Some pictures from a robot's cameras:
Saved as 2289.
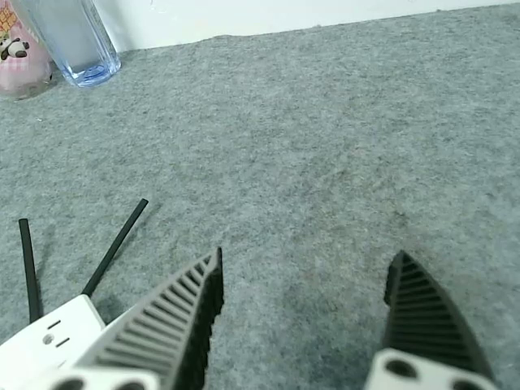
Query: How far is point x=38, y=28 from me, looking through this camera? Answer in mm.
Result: Estimated at 354 millimetres.
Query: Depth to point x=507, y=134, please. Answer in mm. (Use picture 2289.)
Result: About 264 millimetres.
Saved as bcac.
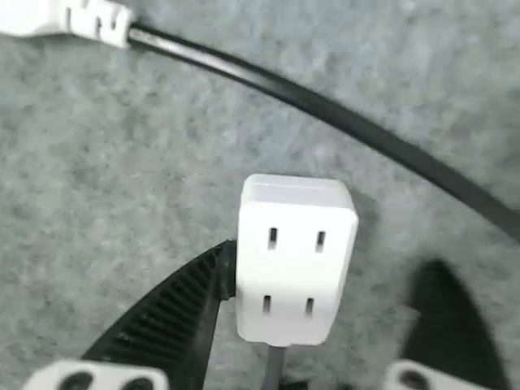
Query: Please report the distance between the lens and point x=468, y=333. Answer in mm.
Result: I'd say 86 millimetres.
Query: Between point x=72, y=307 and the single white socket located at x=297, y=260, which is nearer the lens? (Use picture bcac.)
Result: Should be the single white socket located at x=297, y=260.
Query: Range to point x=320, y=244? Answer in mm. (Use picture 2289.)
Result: It's roughly 227 millimetres from the lens.
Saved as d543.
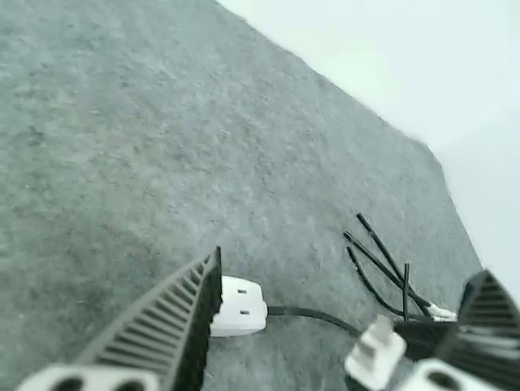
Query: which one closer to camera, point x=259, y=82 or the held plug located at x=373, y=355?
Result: It looks like the held plug located at x=373, y=355 is nearer.
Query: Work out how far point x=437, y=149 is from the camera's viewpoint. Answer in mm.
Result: That's 746 millimetres.
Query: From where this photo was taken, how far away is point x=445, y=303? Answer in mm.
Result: It's roughly 446 millimetres from the lens.
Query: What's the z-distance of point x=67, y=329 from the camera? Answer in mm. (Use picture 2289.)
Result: Roughly 191 millimetres.
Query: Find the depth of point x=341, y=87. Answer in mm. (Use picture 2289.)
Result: Maybe 328 millimetres.
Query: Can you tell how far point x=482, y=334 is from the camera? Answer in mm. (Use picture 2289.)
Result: Somewhere near 180 millimetres.
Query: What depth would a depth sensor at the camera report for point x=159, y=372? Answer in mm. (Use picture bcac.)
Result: The depth is 76 millimetres.
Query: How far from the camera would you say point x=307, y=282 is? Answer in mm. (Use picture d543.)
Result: Its depth is about 291 millimetres.
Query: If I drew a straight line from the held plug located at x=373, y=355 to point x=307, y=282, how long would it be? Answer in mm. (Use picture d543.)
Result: About 155 millimetres.
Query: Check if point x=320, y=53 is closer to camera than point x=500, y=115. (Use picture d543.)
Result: yes
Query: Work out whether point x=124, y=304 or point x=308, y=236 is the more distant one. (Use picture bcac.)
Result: Point x=124, y=304 is further.
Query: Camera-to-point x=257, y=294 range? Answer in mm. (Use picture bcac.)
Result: Roughly 109 millimetres from the viewpoint.
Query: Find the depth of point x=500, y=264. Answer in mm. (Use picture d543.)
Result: Roughly 624 millimetres from the viewpoint.
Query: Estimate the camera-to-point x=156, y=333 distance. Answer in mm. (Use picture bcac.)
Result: Approximately 89 millimetres.
